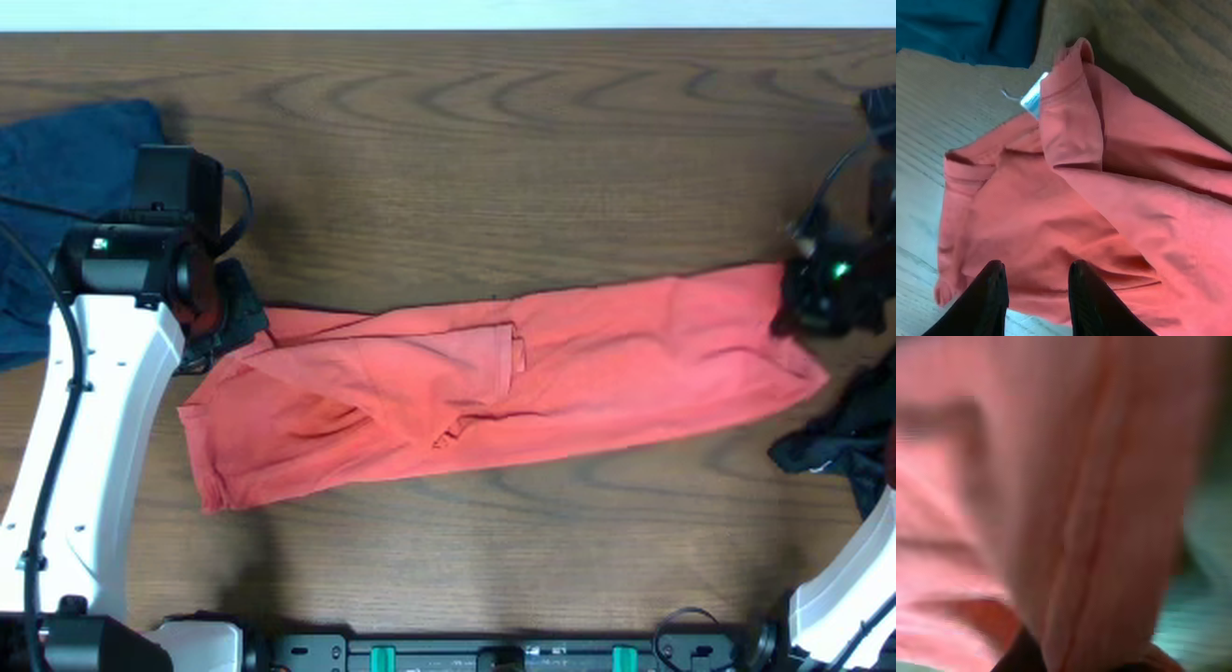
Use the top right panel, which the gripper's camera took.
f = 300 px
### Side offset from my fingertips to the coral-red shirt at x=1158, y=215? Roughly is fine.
Right: 9cm

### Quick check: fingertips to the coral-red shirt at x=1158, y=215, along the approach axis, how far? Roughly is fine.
12cm

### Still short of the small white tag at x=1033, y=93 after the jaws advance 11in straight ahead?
No

